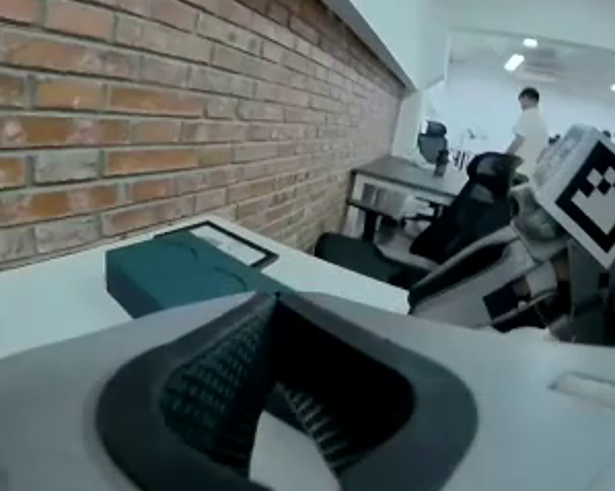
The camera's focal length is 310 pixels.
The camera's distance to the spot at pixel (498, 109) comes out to 359.0 cm.
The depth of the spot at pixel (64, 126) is 36.3 cm.
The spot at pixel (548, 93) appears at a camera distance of 321.6 cm.
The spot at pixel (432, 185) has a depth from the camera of 178.5 cm.
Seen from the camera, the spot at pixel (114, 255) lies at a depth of 39.5 cm.
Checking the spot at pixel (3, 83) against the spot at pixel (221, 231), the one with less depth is the spot at pixel (3, 83).
